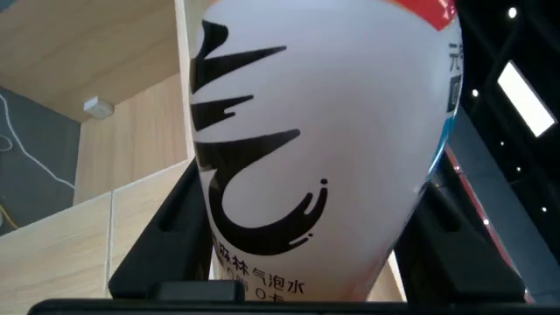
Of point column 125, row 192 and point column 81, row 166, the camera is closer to point column 125, row 192.
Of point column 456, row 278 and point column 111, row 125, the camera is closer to point column 456, row 278.
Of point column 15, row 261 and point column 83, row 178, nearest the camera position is point column 15, row 261.
